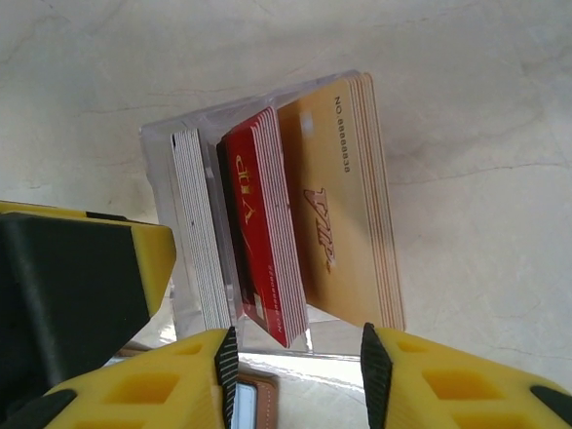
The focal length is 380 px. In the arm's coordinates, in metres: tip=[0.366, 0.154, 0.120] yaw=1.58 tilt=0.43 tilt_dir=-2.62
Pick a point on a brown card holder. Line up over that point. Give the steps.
Brown card holder: at (264, 404)
Going straight down, the gripper lands at: (329, 284)
Offset right in the image ≈ -0.045 m
Offset up in the image ≈ -0.089 m
Image right, in the arm's axes = (cos(yaw), sin(yaw)) = (cos(1.58), sin(1.58)) = (-0.009, 1.000)
Image up, in the arm's axes = (-sin(yaw), cos(yaw)) = (-1.000, -0.009)
Move = offset right × image right + offset up × image up = -0.045 × (-0.009, 1.000) + (-0.089) × (-1.000, -0.009) = (0.089, -0.044) m
New position = tip + move = (0.366, 0.154) + (0.089, -0.044) = (0.455, 0.110) m
Distance to move = √(0.089² + (-0.044)²) = 0.099 m
Lined up to begin with (within 0.02 m)? 0.099 ≥ 0.02, so no
